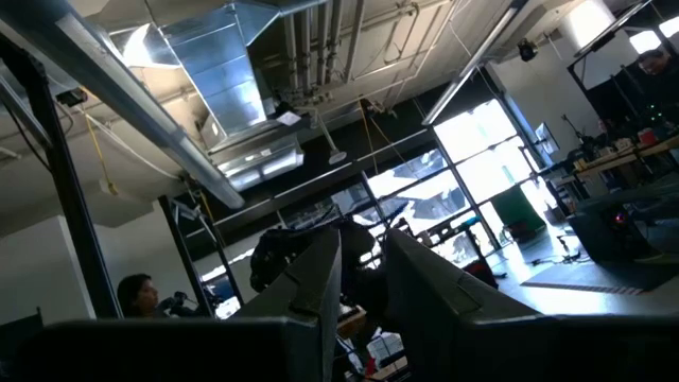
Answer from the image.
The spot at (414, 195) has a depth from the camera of 440.6cm.
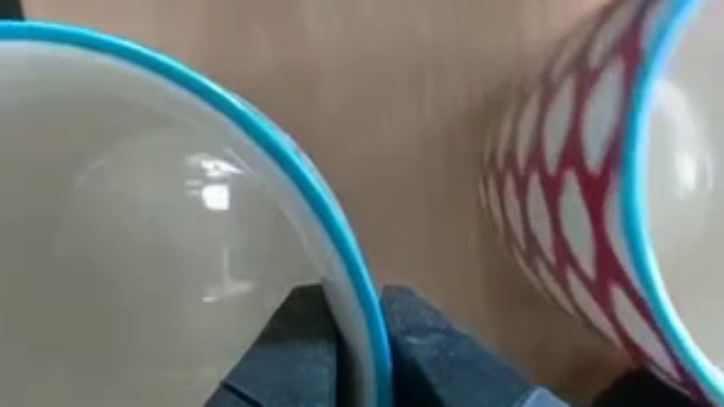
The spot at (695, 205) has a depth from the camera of 19.2cm.
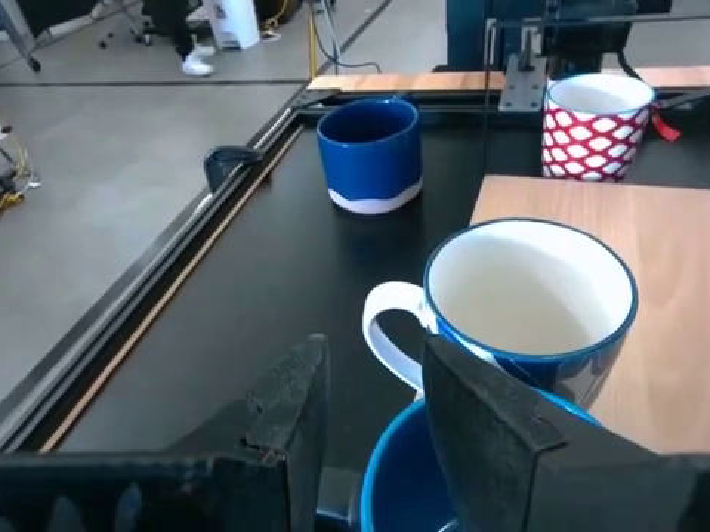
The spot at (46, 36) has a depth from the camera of 485.6cm.
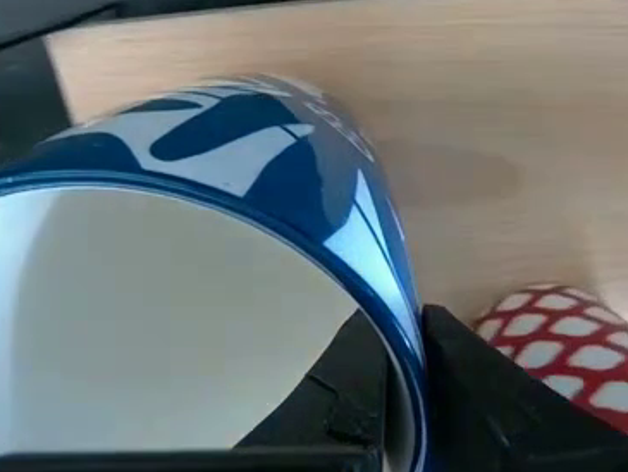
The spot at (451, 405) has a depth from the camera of 7.5cm.
